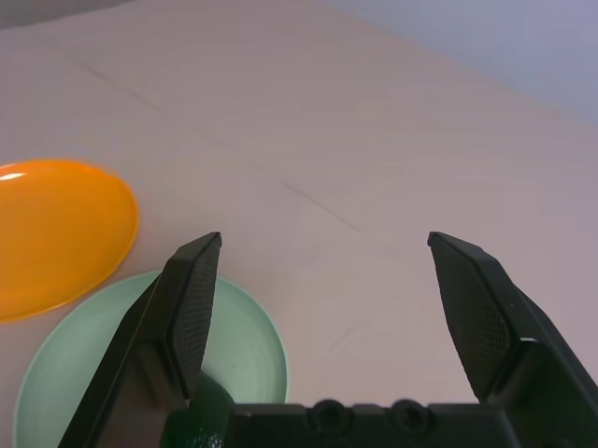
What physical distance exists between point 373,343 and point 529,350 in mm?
288

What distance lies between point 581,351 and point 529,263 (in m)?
0.107

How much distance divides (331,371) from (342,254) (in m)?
0.133

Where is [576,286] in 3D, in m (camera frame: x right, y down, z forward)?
(0.331, 0.073, 0.425)

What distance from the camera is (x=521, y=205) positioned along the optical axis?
504 millimetres

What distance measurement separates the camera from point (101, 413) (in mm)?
65

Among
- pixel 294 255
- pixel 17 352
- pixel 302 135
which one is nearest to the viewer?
pixel 17 352

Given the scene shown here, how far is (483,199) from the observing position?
502 mm

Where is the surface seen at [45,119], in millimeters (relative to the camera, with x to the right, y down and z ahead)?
(-324, -135, 474)

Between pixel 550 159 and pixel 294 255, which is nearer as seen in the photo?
pixel 294 255

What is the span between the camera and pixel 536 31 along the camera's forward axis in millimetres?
618

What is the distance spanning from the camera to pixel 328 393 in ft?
1.028

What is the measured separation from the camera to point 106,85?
0.547 meters

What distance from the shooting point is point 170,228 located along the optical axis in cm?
39.8

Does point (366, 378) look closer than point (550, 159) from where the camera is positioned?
Yes

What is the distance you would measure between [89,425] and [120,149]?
0.459 meters

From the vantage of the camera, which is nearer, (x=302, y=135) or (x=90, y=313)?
(x=90, y=313)

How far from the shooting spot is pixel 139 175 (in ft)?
1.442

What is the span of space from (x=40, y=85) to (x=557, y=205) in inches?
29.60

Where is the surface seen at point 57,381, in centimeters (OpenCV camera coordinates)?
(-18.1, 12.1, 27.9)

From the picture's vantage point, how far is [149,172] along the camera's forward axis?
44.8cm

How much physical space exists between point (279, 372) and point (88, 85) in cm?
49.7

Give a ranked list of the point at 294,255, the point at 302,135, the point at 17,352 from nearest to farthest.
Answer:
1. the point at 17,352
2. the point at 294,255
3. the point at 302,135
